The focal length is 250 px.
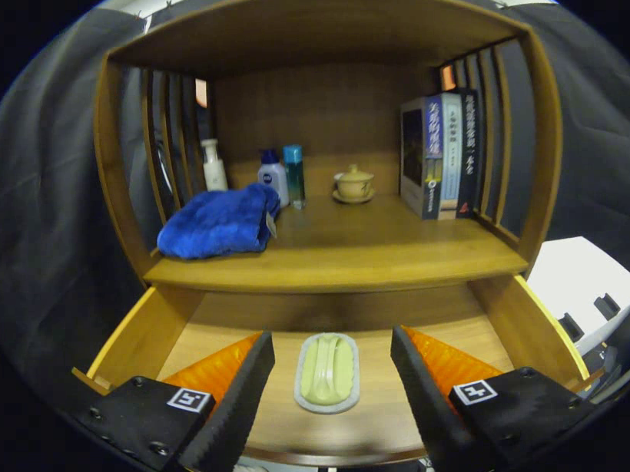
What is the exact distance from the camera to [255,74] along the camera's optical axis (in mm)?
479

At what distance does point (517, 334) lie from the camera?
0.233 metres

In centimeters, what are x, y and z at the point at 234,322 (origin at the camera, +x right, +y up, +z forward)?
(-13.9, -16.9, 39.2)

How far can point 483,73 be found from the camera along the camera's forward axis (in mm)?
259

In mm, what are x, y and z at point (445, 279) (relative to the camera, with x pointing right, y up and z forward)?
(156, -61, 270)

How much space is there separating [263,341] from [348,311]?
28.8cm

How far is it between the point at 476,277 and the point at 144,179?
119.7 cm

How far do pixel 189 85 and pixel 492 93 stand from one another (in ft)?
1.895

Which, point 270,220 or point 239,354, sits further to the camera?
point 270,220

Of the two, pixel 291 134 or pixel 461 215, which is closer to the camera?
pixel 461 215

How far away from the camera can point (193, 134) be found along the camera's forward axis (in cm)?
44.5

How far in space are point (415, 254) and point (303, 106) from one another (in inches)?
18.01

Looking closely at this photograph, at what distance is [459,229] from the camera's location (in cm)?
37.7

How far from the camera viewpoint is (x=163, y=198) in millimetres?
371

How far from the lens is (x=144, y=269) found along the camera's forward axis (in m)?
0.320

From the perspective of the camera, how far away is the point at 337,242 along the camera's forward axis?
0.380 meters

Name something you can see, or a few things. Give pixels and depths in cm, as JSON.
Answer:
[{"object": "white pump bottle", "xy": [212, 166], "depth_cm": 49.6}, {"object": "wooden drawer", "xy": [140, 336], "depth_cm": 26.3}, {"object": "saucer", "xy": [354, 201], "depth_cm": 53.0}, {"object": "folded blue towel", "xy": [219, 222], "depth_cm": 36.0}, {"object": "countertop", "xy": [369, 255], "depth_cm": 33.3}, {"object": "teal bottle", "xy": [294, 174], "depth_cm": 51.5}]

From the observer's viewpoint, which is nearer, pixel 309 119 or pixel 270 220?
pixel 270 220
